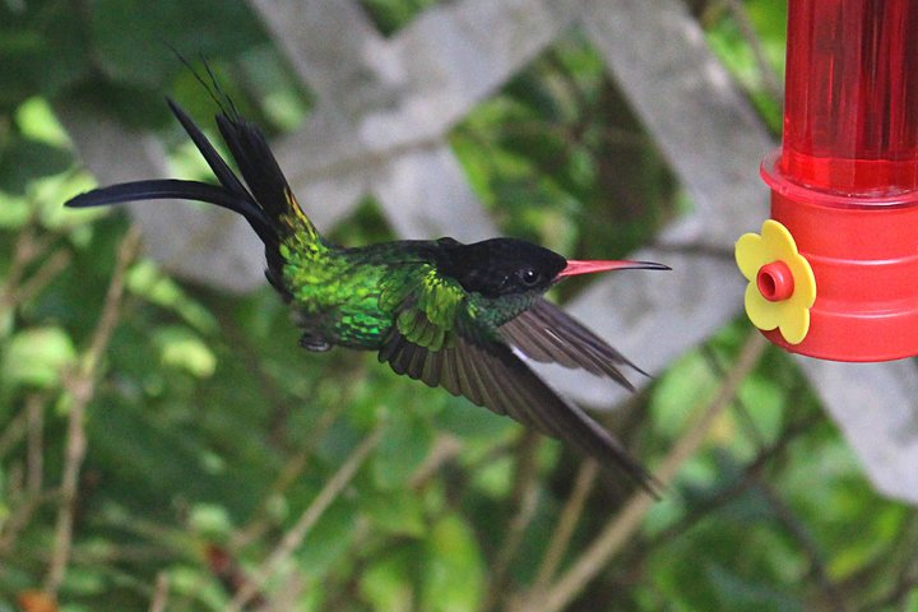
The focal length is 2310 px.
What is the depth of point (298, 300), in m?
0.444
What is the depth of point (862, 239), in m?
0.419
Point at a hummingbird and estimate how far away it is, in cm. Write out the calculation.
Location: (412, 297)
Opposite edges: (91, 190), (652, 476)
Size in pixels = sqrt((652 - 91)^2 + (476 - 190)^2) = 630 px
Real size ≈ 11.6 cm
Distance = focal length * real size / size in pixels = 2310 * 11.6 / 630 = 42.5 cm
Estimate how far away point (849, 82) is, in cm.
44.3
